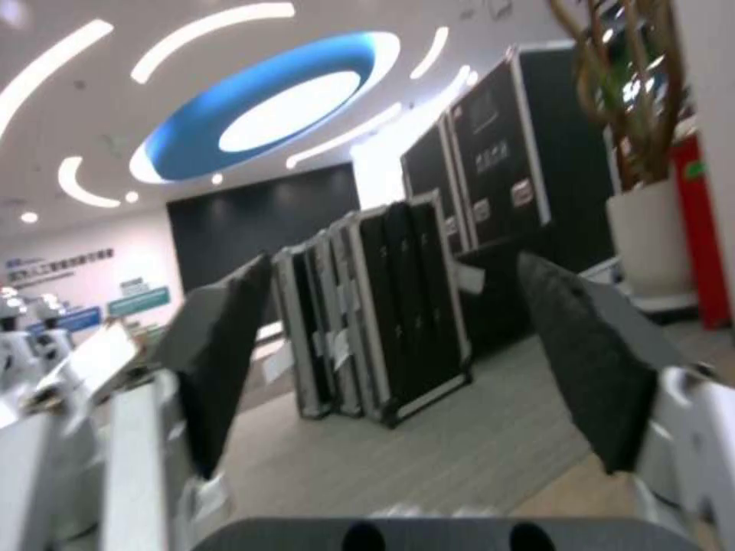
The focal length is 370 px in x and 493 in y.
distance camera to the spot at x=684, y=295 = 61 in
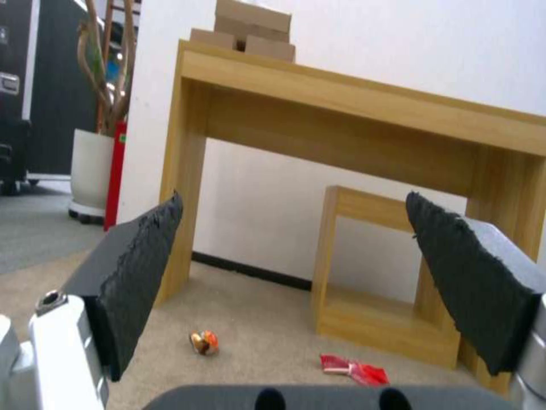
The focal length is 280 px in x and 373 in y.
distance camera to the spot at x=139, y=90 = 65 in
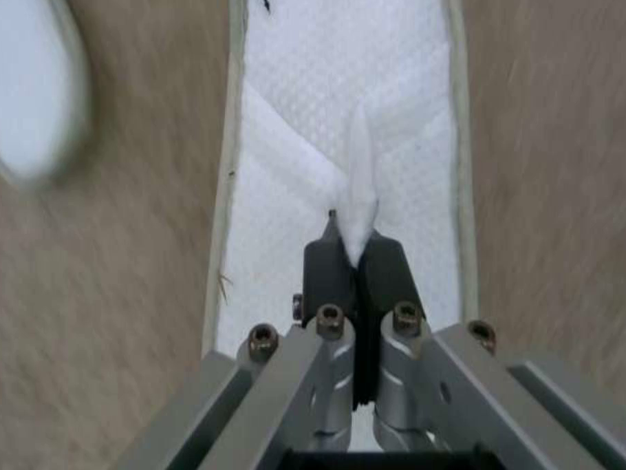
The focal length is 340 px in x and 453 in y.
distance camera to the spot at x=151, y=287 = 9 in
